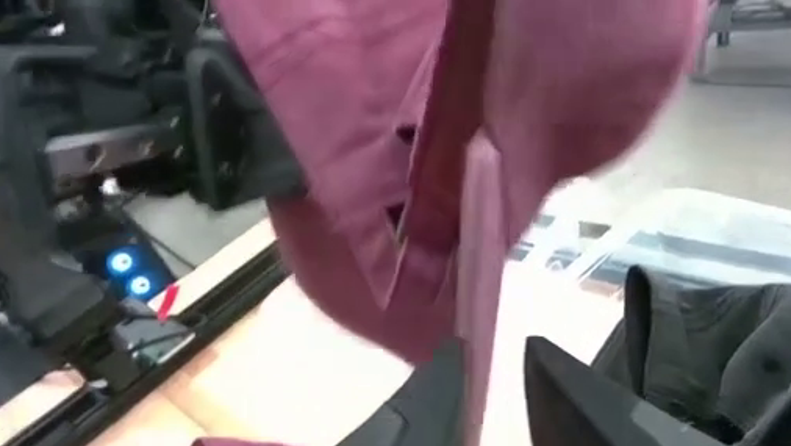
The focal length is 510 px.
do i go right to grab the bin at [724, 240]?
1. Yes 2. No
1
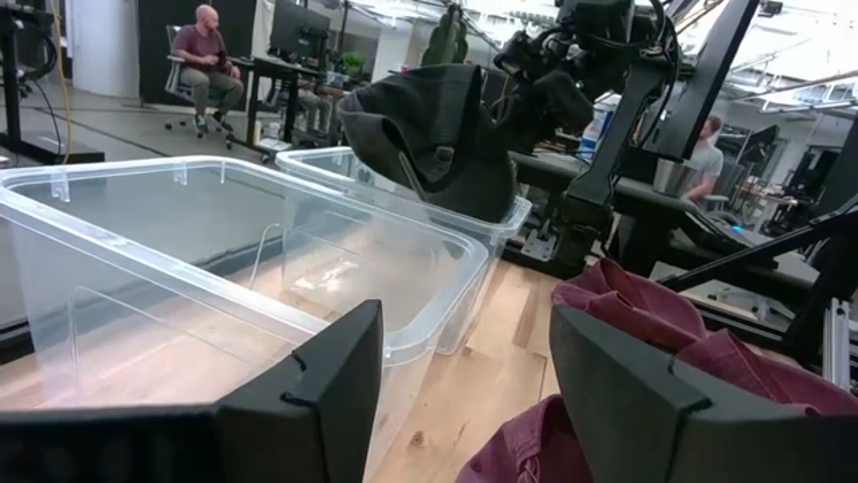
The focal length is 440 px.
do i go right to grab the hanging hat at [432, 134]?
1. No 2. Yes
1
